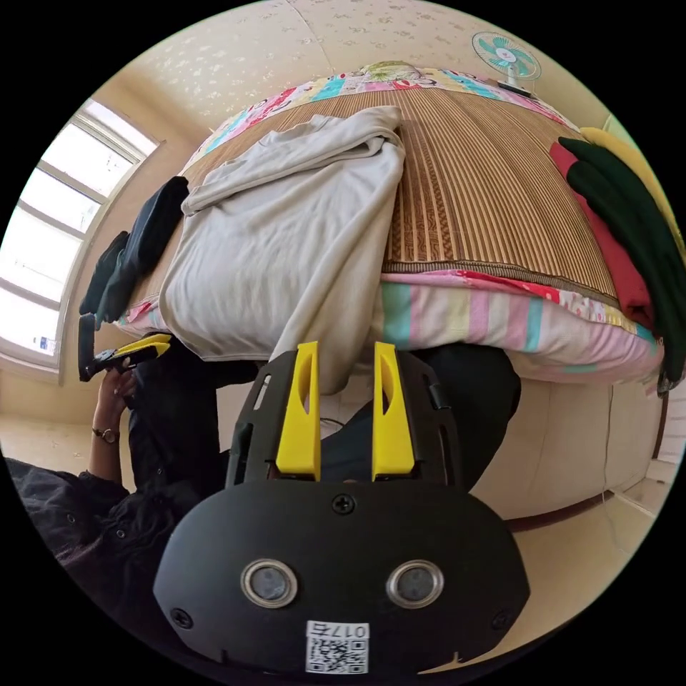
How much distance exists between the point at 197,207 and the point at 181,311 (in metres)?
0.24

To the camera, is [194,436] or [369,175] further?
[194,436]

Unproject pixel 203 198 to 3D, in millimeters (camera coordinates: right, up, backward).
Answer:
(-298, 321, -292)

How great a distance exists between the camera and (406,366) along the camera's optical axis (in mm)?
97

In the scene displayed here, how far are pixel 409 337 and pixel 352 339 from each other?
0.06 meters

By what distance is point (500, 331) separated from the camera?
0.585ft

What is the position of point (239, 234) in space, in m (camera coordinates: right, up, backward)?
(-0.171, 0.188, -0.273)

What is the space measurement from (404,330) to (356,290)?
6.9cm

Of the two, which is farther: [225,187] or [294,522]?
[225,187]

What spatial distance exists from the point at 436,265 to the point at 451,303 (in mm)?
42

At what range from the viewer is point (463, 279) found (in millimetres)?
172

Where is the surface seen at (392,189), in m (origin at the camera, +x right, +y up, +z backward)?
(0.063, 0.200, -0.199)

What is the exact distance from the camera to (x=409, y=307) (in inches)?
8.06

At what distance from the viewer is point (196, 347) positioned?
35.4cm

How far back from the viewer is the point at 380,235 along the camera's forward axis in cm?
19.6

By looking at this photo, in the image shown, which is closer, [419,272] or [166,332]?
[419,272]

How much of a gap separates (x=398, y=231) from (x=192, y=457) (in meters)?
0.51

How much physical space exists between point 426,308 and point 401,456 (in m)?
0.17

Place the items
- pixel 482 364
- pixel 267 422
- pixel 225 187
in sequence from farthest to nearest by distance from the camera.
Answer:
pixel 225 187 > pixel 482 364 > pixel 267 422

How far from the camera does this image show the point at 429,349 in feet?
0.74

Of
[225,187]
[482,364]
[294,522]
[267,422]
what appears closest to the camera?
[294,522]

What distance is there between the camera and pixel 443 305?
0.631ft

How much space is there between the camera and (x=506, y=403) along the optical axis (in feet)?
0.56
